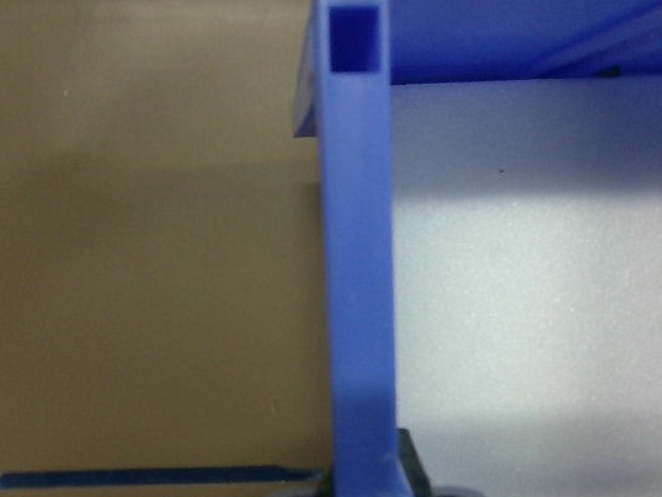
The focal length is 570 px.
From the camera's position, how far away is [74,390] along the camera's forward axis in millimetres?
304

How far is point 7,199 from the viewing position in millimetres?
288

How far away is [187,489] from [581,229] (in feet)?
0.816

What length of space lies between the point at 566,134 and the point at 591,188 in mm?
29

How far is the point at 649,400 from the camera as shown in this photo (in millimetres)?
294

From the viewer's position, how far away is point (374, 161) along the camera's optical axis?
98mm

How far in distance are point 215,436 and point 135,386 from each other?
5.1 cm

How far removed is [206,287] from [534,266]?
0.547 feet

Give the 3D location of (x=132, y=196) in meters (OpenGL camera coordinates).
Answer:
(-0.101, 0.027, -0.290)

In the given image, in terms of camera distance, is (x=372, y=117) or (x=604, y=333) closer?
(x=372, y=117)

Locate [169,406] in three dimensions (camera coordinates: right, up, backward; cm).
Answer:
(-8.7, -8.5, -30.6)

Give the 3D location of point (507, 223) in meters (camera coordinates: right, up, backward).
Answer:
(0.085, 0.012, -0.275)

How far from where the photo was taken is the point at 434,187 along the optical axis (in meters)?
0.271

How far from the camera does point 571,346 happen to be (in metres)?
0.287

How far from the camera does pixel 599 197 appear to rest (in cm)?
27.4

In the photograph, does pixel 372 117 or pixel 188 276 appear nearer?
pixel 372 117

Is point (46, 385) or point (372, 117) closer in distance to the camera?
point (372, 117)

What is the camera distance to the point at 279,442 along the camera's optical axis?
12.17 inches

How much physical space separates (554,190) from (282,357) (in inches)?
6.36

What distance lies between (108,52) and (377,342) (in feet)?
0.790

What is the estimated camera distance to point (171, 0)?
10.97 inches
